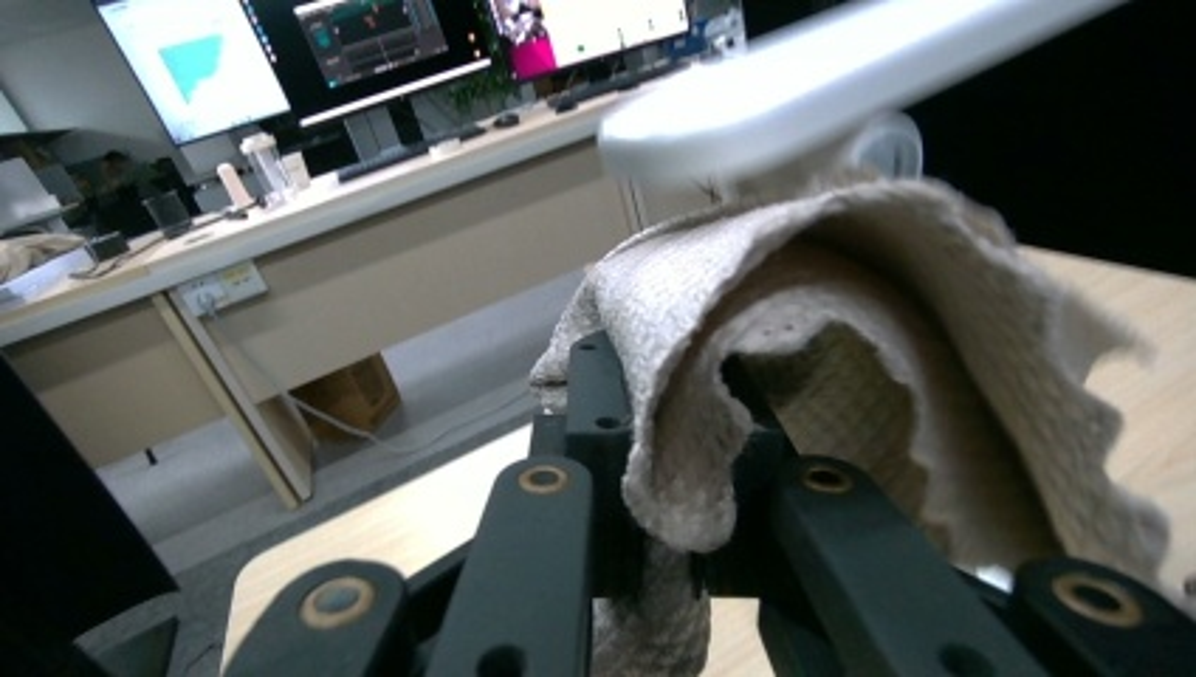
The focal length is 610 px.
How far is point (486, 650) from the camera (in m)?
0.05
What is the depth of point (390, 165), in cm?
167.8
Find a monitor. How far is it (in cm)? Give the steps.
Position in the image: (559, 35)
Endpoints: (500, 40), (661, 40)
Span in the image = 661 − 500 = 161 px
Actual span ≈ 51.5 cm
Distance = focal length × actual span ÷ span in the image = 610 × 51.5 ÷ 161 = 195.1 cm
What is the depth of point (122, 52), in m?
3.48
